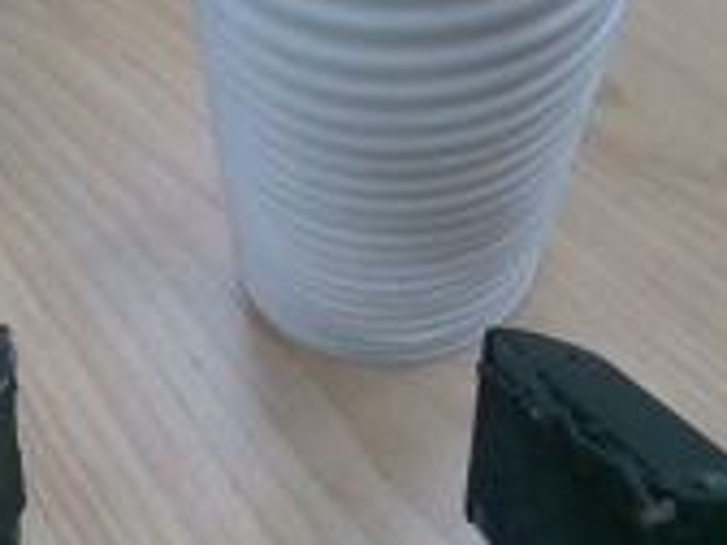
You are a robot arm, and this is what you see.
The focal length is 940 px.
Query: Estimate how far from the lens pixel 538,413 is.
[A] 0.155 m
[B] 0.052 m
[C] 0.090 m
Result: C
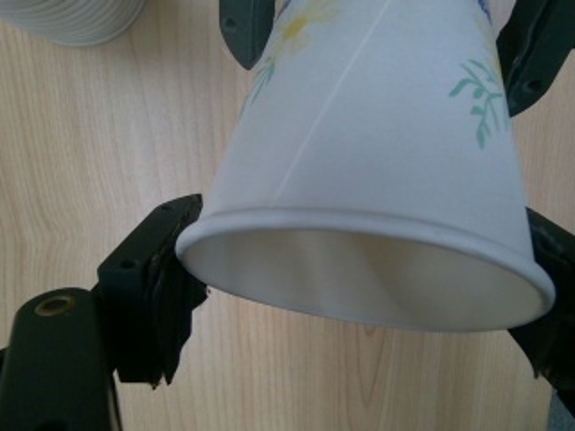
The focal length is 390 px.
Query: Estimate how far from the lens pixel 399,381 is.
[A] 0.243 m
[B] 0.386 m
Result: A
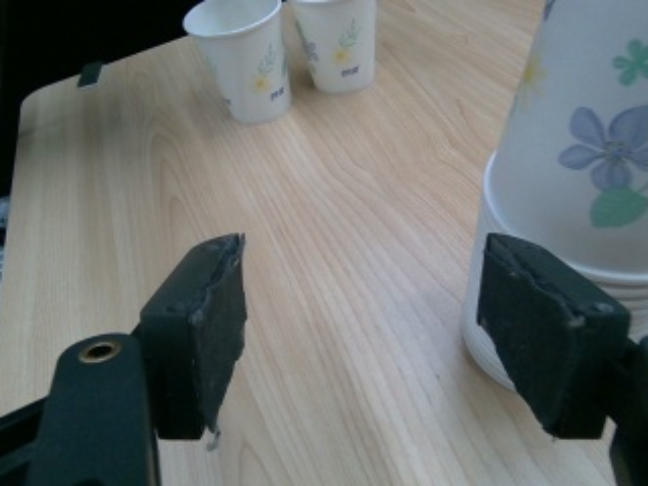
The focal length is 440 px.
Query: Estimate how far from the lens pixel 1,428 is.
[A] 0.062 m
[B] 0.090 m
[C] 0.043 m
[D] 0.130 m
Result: A
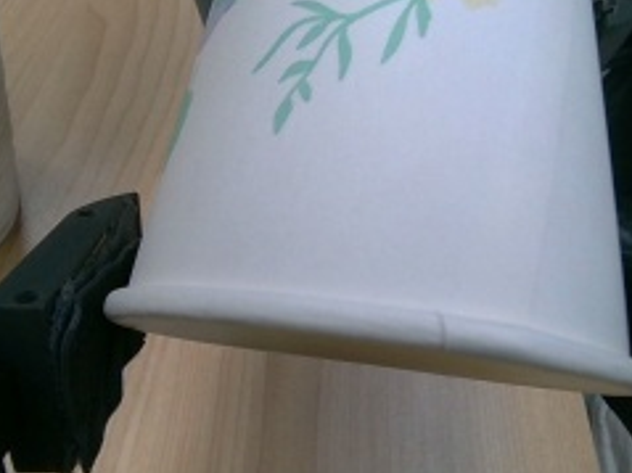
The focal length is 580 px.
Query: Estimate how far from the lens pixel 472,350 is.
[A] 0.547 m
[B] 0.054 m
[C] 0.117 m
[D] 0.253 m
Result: B
